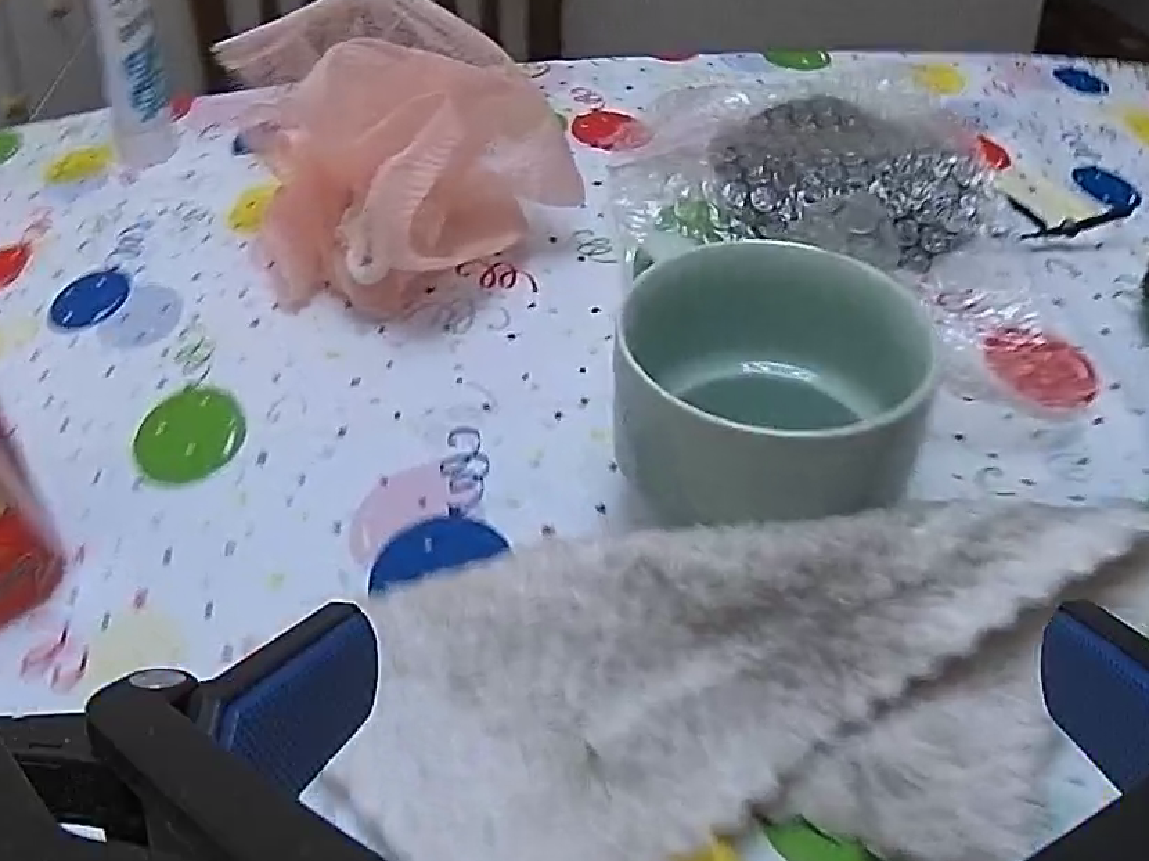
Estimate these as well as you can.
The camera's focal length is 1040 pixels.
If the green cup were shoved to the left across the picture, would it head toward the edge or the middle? The middle.
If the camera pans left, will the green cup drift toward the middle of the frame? No.
